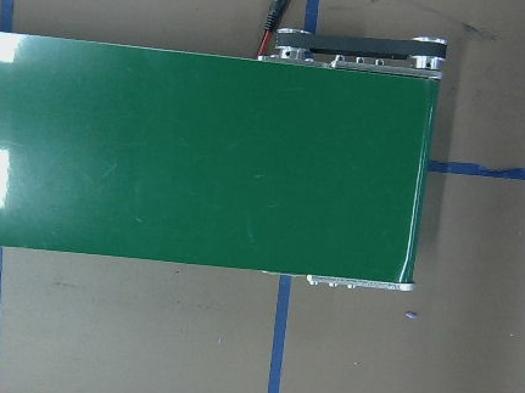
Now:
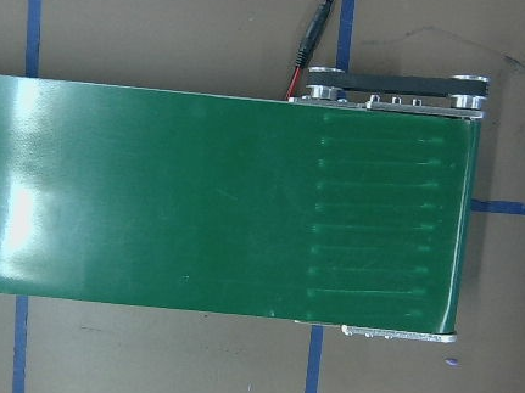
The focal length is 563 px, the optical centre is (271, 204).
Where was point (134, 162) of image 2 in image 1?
[108, 116]
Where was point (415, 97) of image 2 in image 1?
[378, 58]
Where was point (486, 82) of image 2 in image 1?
[444, 44]
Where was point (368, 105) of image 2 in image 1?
[333, 64]
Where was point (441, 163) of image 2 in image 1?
[402, 120]
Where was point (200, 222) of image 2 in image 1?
[172, 174]
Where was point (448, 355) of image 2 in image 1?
[408, 308]
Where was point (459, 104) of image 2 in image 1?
[419, 64]
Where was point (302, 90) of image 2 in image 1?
[271, 50]
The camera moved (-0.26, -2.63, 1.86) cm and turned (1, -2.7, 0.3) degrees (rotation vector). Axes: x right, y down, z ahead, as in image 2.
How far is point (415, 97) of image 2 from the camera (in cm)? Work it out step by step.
Same point in image 1: (378, 58)
Lens distortion: small
Without the rotation = (378, 58) rotated by (-1, 2.7, -0.3) degrees = (404, 66)
Parallax in y = 66 - 97 = -31 px
Pixels from centre = 66 - 204 = -138 px
Depth = (focal length × move down - pixels from centre × move ahead) / parallax = (563 × (-2.63) - (-138) × 1.86) / (-31) = (-1480.69 - (-256.68)) / (-31) = -1224.01 / (-31) = 39.5 cm
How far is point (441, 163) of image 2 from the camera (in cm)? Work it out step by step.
Same point in image 1: (402, 120)
Lens distortion: small
Without the rotation = (402, 120) rotated by (-1, 2.7, -0.3) degrees = (430, 128)
Parallax in y = 128 - 163 = -35 px
Pixels from centre = 128 - 204 = -76 px
Depth = (focal length × move down - pixels from centre × move ahead) / parallax = (563 × (-2.63) - (-76) × 1.86) / (-35) = (-1480.69 - (-141.36)) / (-35) = -1339.33 / (-35) = 38.3 cm
